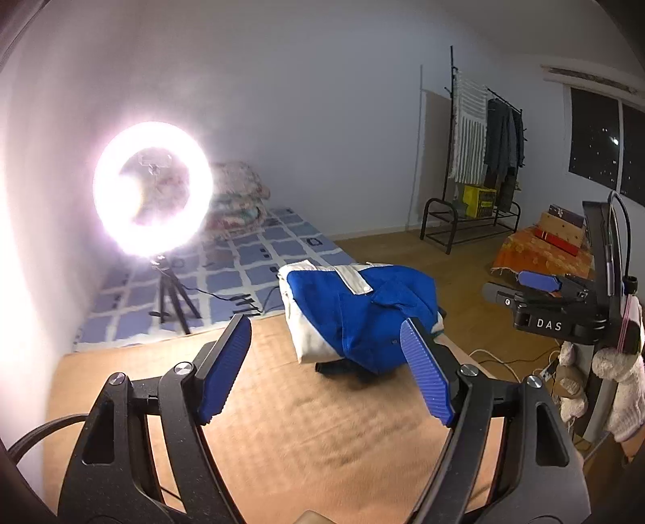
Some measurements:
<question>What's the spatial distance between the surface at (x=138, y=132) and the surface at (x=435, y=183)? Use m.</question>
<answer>2.341 m</answer>
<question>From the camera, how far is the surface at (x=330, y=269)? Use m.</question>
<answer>0.592 m</answer>
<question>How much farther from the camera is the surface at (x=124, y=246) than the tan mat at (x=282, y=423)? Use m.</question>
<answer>0.067 m</answer>
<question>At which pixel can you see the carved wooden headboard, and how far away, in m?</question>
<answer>I'd need a view that shows the carved wooden headboard, and this one doesn't.</answer>
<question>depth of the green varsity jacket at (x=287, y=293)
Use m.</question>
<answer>The camera can't see the green varsity jacket from here.</answer>
